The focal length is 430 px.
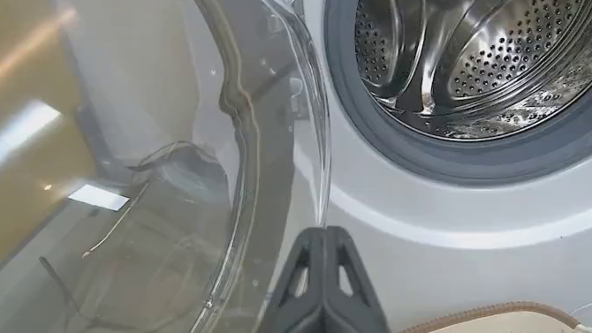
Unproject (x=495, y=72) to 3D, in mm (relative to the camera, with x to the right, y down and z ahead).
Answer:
(348, -164, 745)

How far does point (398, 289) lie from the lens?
55.2cm

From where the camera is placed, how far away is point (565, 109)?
0.466 metres

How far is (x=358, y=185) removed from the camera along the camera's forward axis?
1.645 ft

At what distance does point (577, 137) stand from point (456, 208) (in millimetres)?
148

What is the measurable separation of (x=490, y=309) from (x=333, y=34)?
14.88 inches

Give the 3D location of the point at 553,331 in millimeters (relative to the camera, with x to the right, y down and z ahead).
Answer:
(323, 207, 494)

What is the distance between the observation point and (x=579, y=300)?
513 millimetres

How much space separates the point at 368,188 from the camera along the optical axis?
1.646ft

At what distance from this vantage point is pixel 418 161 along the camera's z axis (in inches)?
18.73

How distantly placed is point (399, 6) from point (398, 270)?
0.456m

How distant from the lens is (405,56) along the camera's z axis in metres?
0.781

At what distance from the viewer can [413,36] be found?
29.98 inches

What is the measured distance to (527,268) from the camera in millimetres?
500

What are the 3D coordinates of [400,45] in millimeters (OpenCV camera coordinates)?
(185, -213, 773)

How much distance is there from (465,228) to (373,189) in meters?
0.124
